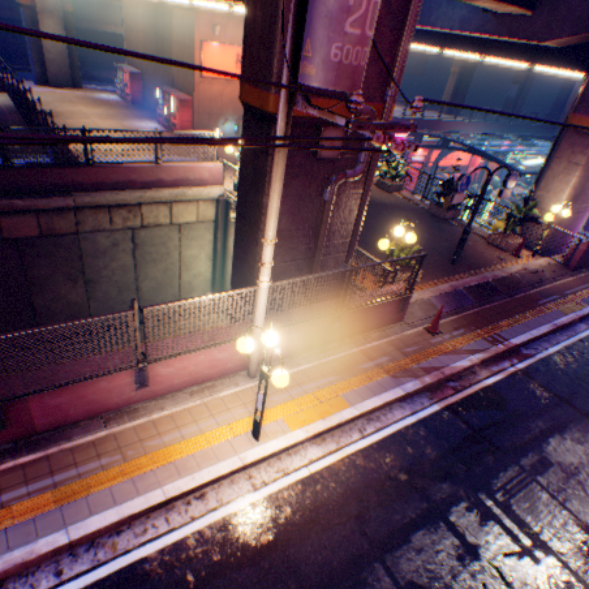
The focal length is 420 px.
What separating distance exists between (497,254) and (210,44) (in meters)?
18.0

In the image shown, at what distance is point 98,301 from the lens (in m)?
17.7

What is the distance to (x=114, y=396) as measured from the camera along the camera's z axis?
730cm

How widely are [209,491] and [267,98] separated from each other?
7.12 m

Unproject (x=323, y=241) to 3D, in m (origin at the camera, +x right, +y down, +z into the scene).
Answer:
(0.68, -1.18, 10.08)

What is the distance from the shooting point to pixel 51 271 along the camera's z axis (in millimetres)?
16075

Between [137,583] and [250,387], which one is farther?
[250,387]

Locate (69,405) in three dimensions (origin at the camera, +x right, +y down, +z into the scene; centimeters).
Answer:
(-383, 192, 686)

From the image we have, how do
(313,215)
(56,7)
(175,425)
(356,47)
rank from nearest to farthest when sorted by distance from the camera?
(356,47) → (175,425) → (313,215) → (56,7)

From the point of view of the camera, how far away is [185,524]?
6057 millimetres

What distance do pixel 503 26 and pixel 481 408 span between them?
15812mm

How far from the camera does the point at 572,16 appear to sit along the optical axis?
15.8 metres

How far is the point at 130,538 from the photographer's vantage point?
573 cm

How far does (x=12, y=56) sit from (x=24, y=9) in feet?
48.5

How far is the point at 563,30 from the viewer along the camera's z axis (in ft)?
52.7

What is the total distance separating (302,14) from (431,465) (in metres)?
7.59

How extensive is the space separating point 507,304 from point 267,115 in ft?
32.7

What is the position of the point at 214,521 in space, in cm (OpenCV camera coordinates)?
(-126, 359, 616)

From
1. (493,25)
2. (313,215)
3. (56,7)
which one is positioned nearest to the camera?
(313,215)

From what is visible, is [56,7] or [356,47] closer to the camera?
[356,47]

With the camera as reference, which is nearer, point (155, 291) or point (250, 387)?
point (250, 387)

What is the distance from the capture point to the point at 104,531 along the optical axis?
5712mm

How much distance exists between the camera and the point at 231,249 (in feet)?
63.9
